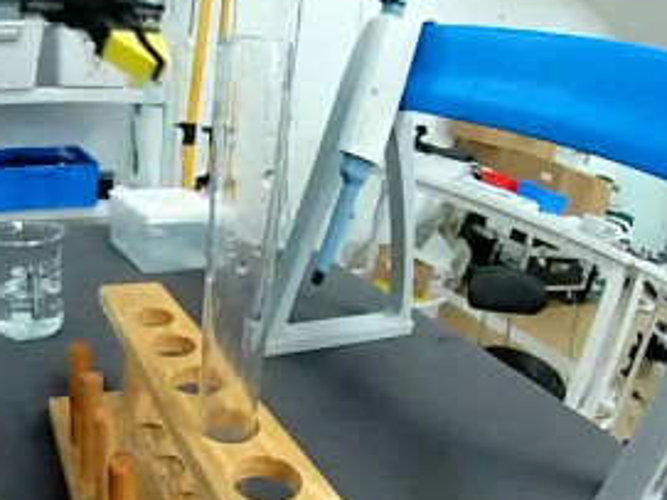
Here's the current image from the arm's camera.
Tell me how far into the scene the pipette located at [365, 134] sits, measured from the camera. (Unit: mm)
332
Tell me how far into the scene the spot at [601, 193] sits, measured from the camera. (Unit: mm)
3299
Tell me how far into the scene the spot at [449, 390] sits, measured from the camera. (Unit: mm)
399
